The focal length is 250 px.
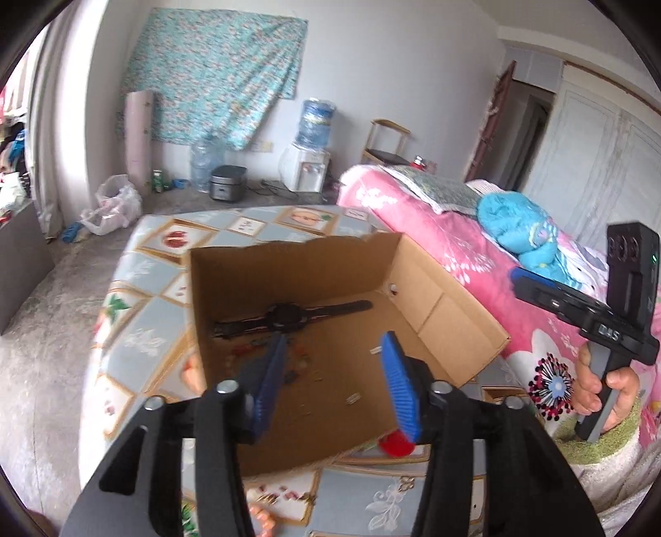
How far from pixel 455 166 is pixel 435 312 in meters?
2.89

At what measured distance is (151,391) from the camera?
0.20 meters

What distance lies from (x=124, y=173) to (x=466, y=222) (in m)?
2.04

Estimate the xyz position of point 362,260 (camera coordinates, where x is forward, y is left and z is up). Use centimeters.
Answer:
(36.1, -4.6, 2.6)

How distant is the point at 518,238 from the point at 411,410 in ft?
2.82

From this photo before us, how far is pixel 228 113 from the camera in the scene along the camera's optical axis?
1456mm

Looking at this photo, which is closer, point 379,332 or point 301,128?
point 379,332

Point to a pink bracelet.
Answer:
(260, 514)

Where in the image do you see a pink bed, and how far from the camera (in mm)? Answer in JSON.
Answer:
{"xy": [475, 256], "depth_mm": 550}

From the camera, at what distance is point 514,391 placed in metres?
0.29

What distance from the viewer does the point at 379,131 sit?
1978 millimetres

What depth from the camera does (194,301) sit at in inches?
7.45

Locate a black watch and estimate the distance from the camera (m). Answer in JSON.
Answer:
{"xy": [285, 316], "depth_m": 0.316}

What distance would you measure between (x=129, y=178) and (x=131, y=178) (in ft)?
0.06

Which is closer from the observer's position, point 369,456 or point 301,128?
point 369,456

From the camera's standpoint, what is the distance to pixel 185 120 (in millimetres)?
1342

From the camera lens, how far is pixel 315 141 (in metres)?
1.68

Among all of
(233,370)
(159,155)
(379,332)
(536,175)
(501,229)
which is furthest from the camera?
(536,175)

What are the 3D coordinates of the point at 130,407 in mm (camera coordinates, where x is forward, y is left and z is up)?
(177, 209, -135)

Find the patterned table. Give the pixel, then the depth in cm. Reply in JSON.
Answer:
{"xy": [136, 331], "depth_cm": 24.8}

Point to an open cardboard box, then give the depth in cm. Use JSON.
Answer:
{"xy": [450, 306], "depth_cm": 29.6}

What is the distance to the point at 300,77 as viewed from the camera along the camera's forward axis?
4.778 ft
